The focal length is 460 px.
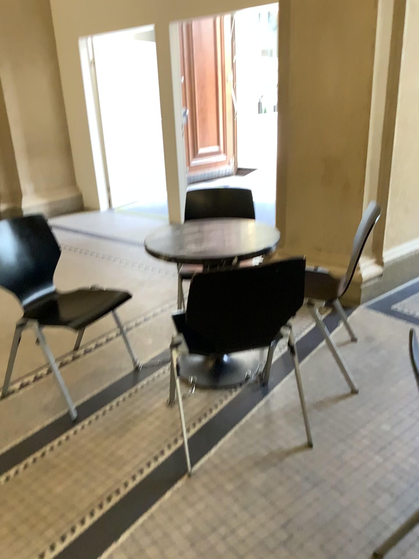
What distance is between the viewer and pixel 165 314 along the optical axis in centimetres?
313

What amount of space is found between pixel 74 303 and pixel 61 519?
1103 millimetres

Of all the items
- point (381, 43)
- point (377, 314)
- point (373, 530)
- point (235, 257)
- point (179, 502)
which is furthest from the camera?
point (377, 314)

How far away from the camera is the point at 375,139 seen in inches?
113

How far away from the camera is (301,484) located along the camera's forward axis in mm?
1696

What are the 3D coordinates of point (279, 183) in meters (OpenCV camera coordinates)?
(0.50, -0.68, 3.33)

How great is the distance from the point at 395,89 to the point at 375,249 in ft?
3.27

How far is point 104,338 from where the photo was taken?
9.18 ft

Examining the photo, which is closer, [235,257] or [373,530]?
[373,530]

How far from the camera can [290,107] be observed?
3.04 metres

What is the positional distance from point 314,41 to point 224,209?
1162 mm

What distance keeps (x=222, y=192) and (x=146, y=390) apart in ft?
4.01

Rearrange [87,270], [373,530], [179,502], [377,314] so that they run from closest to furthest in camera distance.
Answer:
[373,530]
[179,502]
[377,314]
[87,270]

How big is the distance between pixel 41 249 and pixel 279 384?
1.37 metres

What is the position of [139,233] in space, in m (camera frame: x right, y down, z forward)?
(-0.75, -0.47, 4.94)

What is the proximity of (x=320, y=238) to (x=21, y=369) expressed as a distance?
2056mm

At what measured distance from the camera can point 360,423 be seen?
1998 millimetres

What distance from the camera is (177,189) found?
2.87m

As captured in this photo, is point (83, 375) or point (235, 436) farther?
point (83, 375)

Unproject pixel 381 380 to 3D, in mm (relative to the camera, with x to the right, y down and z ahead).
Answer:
(847, 503, 2289)

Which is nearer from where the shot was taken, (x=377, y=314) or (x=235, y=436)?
(x=235, y=436)

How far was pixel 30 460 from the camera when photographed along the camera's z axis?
1882 mm

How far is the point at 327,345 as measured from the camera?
2352mm
